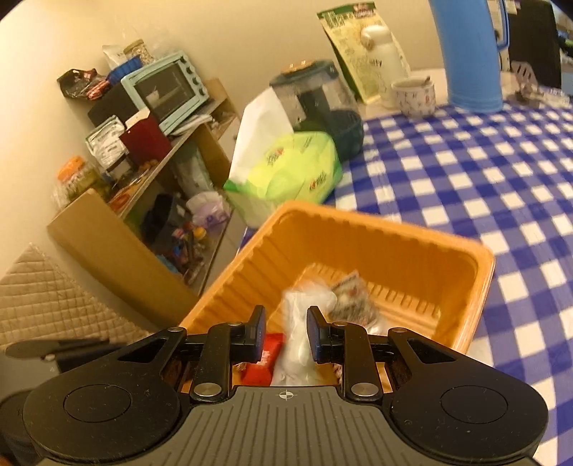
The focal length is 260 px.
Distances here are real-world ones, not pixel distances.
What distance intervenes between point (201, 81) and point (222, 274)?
115.9 cm

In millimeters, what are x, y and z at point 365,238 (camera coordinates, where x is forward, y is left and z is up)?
(227, -70, 8)

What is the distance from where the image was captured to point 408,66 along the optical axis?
1.748 ft

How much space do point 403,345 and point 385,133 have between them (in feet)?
1.466

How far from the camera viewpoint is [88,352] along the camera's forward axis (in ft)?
0.430

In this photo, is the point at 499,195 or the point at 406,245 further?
the point at 499,195

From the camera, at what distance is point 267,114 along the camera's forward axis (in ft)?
1.029

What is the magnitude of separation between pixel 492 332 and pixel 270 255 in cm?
22.6

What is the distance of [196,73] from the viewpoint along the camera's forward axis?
99.4cm

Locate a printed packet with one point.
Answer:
(352, 297)

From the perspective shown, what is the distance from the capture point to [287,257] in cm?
28.2

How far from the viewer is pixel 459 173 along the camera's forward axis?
296mm

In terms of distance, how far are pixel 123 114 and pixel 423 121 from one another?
95.0cm

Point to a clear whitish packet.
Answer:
(297, 344)

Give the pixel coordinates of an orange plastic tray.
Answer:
(393,222)

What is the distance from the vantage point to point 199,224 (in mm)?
981

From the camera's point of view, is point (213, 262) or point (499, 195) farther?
point (213, 262)

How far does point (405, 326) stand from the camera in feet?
0.689

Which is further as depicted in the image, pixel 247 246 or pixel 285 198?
pixel 285 198

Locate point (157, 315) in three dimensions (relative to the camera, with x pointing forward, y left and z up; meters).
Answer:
(0.936, 0.496, -0.260)
